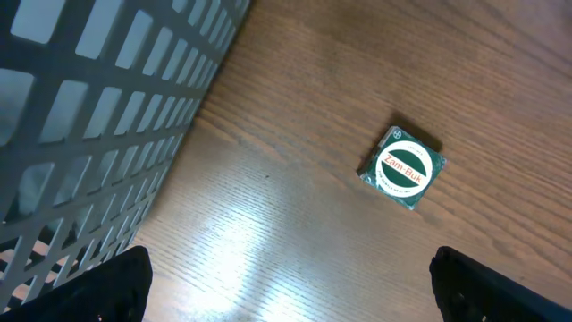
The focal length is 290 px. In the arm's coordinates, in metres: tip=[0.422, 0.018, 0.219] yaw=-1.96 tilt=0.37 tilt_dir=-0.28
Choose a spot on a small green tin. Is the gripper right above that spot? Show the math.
Small green tin: pixel (404, 167)
Going straight down, the gripper lands at: (295, 173)
Error right in the image ≈ 0.109 m
Error up in the image ≈ 0.012 m
Image right, in the arm's axes = (cos(yaw), sin(yaw)) = (cos(-1.96), sin(-1.96)) = (-0.379, -0.925)
Image up, in the arm's axes = (-sin(yaw), cos(yaw)) = (0.925, -0.379)
Move = error right · image right + error up · image up = 0.109 · (-0.379, -0.925) + 0.012 · (0.925, -0.379) = (-0.030, -0.105) m
Target = tip + move = (0.422, 0.018) + (-0.030, -0.105) = (0.392, -0.087) m
Distance to move = √((-0.030)² + (-0.105)²) = 0.109 m
Lined up (within 0.02 m)? 0.109 ≥ 0.02, so no
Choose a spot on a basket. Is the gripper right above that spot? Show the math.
Basket: pixel (89, 116)
Going straight down, the gripper lands at: (295, 173)
Error right in the image ≈ -0.088 m
Error up in the image ≈ 0.049 m
Image right, in the arm's axes = (cos(yaw), sin(yaw)) = (cos(-1.96), sin(-1.96)) = (-0.379, -0.925)
Image up, in the arm's axes = (-sin(yaw), cos(yaw)) = (0.925, -0.379)
Move = error right · image right + error up · image up = -0.088 · (-0.379, -0.925) + 0.049 · (0.925, -0.379) = (0.079, 0.063) m
Target = tip + move = (0.422, 0.018) + (0.079, 0.063) = (0.501, 0.081) m
Distance to move = √(0.079² + 0.063²) = 0.101 m
Lined up (within 0.02 m)? 0.101 ≥ 0.02, so no
